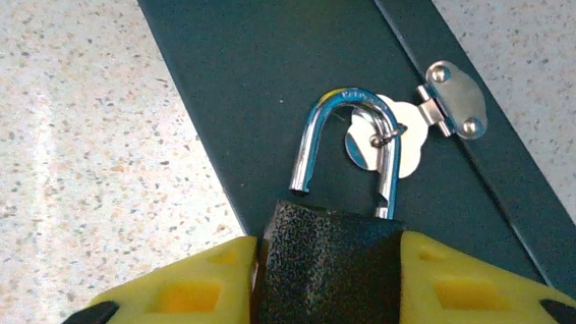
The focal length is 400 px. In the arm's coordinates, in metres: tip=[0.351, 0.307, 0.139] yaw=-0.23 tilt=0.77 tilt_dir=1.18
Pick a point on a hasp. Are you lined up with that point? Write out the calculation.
Hasp: pixel (453, 101)
Where the gripper would land if it went straight down: (325, 258)
Offset right in the image ≈ 0.034 m
Offset up in the image ≈ 0.039 m
Image right, in the arm's axes = (cos(yaw), sin(yaw)) = (cos(-0.23), sin(-0.23)) = (0.974, -0.228)
Image up, in the arm's axes = (-sin(yaw), cos(yaw)) = (0.228, 0.974)
Move = offset right × image right + offset up × image up = 0.034 × (0.974, -0.228) + 0.039 × (0.228, 0.974) = (0.042, 0.030) m
Goal = tip + move = (0.351, 0.307) + (0.042, 0.030) = (0.393, 0.337) m
Distance to move = √(0.042² + 0.030²) = 0.052 m
Lined up (within 0.02 m)? 0.052 ≥ 0.02, so no
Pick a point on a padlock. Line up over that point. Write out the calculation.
Padlock: pixel (328, 253)
Where the gripper would land if it went straight down: (325, 258)
Offset right in the image ≈ -0.001 m
Offset up in the image ≈ 0.002 m
Image right, in the arm's axes = (cos(yaw), sin(yaw)) = (cos(-0.23), sin(-0.23)) = (0.974, -0.228)
Image up, in the arm's axes = (-sin(yaw), cos(yaw)) = (0.228, 0.974)
Move = offset right × image right + offset up × image up = -0.001 × (0.974, -0.228) + 0.002 × (0.228, 0.974) = (-0.001, 0.002) m
Goal = tip + move = (0.351, 0.307) + (-0.001, 0.002) = (0.350, 0.309) m
Distance to move = √((-0.001)² + 0.002²) = 0.002 m
Already lined up (within 0.02 m)? 0.002 < 0.02, so yes
